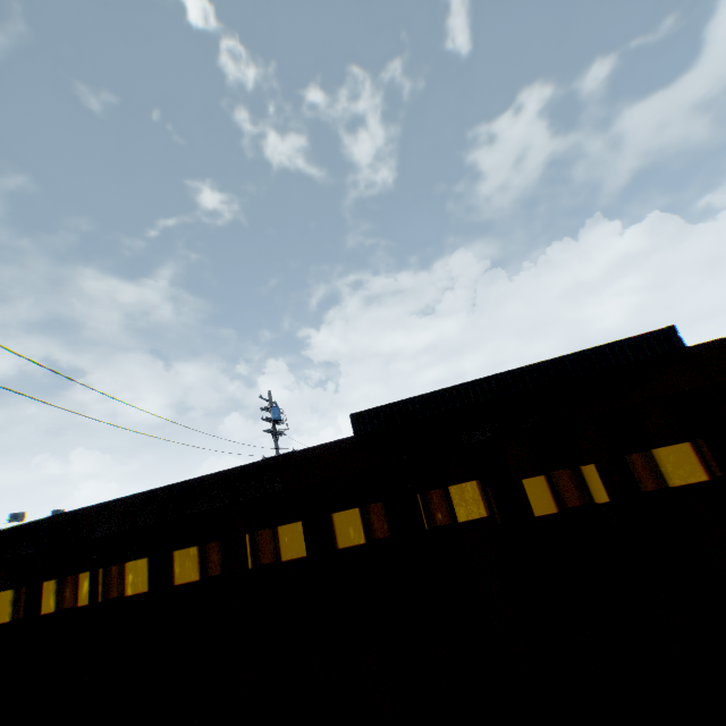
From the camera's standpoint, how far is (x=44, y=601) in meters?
2.01

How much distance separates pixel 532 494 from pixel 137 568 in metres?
2.05

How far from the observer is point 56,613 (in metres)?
1.98

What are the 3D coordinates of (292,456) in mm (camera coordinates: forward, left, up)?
(1913, 374, -493)

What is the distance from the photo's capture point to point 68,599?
200 centimetres

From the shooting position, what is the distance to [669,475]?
4.99 ft

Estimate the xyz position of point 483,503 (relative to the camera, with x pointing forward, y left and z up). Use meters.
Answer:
(1.65, -0.55, -0.64)

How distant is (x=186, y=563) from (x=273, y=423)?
64.1 feet

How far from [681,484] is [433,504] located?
102cm

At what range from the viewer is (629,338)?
13164 millimetres

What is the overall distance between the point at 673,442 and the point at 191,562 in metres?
2.35

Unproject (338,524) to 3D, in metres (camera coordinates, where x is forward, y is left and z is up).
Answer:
(1.77, 0.12, -0.79)

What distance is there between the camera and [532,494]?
162 cm

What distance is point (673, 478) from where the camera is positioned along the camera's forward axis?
1.52 meters

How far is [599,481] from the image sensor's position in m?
1.57

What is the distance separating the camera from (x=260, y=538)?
186 cm
